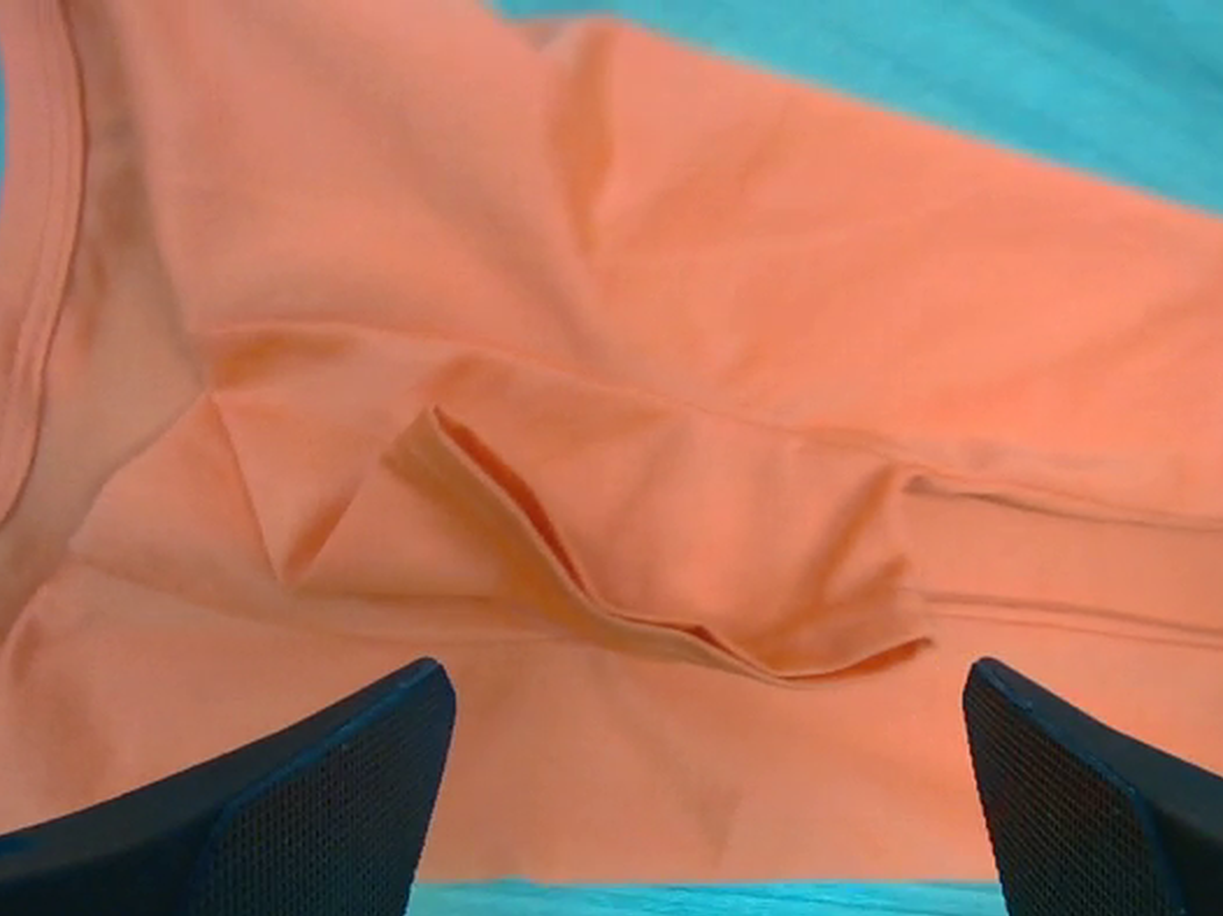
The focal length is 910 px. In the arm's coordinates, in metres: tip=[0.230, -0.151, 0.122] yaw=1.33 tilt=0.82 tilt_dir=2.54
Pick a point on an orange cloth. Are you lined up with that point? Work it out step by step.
Orange cloth: pixel (696, 396)
Going straight down, the gripper lands at: (592, 605)
Error right in the picture ≈ 0.035 m
Error up in the picture ≈ 0.055 m
Picture right, in the arm's axes = (cos(yaw), sin(yaw)) = (cos(1.33), sin(1.33)) = (0.238, 0.971)
Picture up, in the arm's axes = (-sin(yaw), cos(yaw)) = (-0.971, 0.238)
Move = error right × picture right + error up × picture up = 0.035 × (0.238, 0.971) + 0.055 × (-0.971, 0.238) = (-0.045, 0.047) m
Target = tip + move = (0.230, -0.151) + (-0.045, 0.047) = (0.185, -0.104) m
Length of the move = √((-0.045)² + 0.047²) = 0.065 m
Lined up (within 0.02 m)? 0.065 ≥ 0.02, so no
